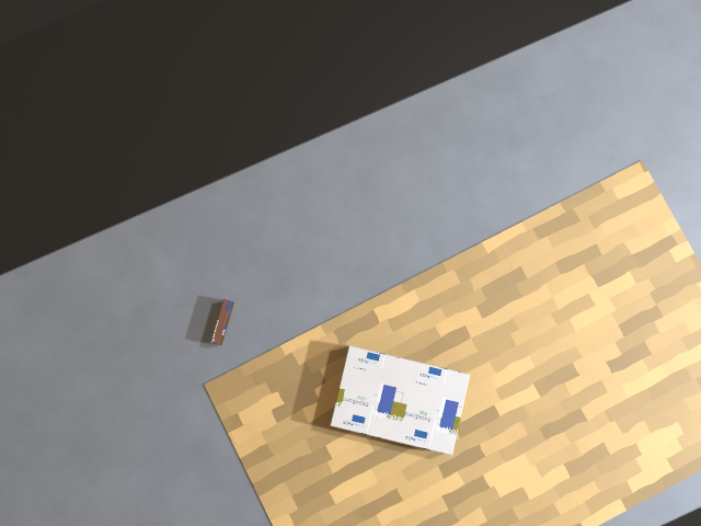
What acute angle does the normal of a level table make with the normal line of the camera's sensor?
7°

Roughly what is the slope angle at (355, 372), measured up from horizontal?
0°

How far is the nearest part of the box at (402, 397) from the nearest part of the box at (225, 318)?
139 mm

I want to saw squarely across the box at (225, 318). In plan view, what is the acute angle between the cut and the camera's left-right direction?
16°

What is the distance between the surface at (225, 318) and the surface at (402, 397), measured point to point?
214 mm

